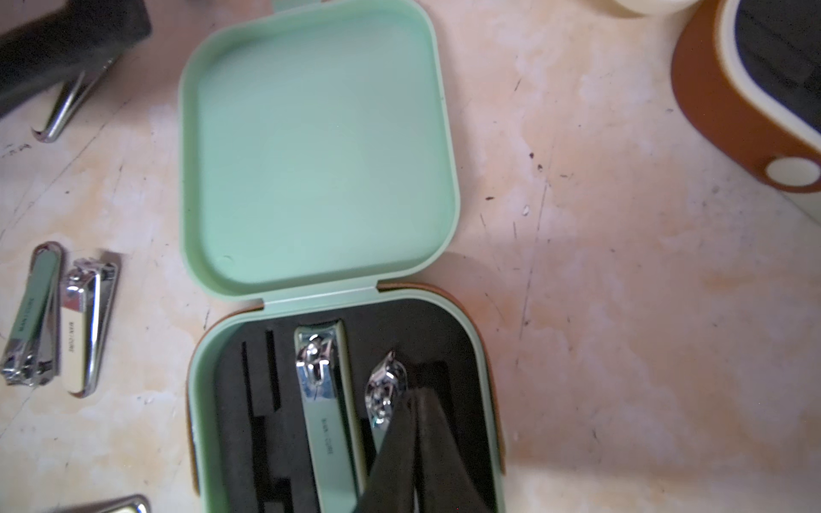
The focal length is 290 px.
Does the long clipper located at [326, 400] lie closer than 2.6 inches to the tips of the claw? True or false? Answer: true
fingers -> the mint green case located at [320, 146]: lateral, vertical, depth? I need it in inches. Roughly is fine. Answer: left 2 inches, up 3 inches, forward 3 inches
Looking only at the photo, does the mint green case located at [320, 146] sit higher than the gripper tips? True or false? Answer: true
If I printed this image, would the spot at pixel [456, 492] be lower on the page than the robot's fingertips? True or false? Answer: true
